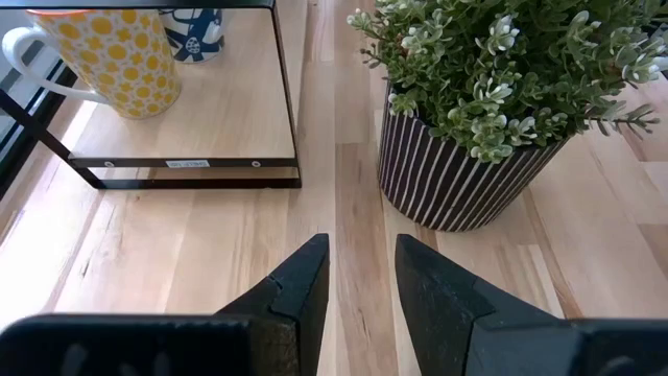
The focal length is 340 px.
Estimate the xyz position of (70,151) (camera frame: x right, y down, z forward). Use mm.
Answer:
(-233, -34, 293)

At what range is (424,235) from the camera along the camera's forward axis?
0.30 meters

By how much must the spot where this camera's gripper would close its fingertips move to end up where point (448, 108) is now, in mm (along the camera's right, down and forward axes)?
(52, -65, 78)

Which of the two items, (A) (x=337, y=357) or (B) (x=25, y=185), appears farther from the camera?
(B) (x=25, y=185)

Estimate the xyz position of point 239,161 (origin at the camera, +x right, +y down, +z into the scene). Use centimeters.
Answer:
(-8.3, -2.6, 29.2)

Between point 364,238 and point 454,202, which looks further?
point 364,238

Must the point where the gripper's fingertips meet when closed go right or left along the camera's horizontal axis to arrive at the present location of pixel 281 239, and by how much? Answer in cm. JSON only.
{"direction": "left", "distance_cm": 5.8}

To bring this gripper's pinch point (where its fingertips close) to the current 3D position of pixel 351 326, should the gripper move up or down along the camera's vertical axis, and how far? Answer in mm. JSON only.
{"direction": "down", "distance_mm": 84}

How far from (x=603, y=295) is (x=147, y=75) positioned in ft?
1.39

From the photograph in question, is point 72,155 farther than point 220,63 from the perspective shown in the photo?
No

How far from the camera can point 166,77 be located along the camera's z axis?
310 millimetres

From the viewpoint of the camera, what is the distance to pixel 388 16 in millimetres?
192

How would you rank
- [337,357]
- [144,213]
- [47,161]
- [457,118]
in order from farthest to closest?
[47,161] → [144,213] → [337,357] → [457,118]

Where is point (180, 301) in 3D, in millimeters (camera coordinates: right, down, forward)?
(-125, 88, 269)

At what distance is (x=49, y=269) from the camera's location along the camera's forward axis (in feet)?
0.93

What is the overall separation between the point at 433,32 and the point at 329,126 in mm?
215

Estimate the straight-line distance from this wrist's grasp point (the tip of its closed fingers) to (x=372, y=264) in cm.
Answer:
18.2

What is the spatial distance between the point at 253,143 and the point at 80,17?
147mm

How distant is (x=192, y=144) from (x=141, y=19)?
0.10 meters

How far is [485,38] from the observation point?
0.528 ft

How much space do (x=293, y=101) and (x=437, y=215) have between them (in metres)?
0.17

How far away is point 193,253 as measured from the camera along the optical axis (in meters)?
0.29

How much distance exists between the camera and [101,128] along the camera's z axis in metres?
0.31

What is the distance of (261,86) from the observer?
1.121ft

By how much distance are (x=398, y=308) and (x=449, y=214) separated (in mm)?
85

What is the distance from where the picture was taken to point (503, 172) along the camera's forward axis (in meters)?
0.22

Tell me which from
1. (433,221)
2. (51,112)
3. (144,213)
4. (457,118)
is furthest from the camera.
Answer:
(51,112)
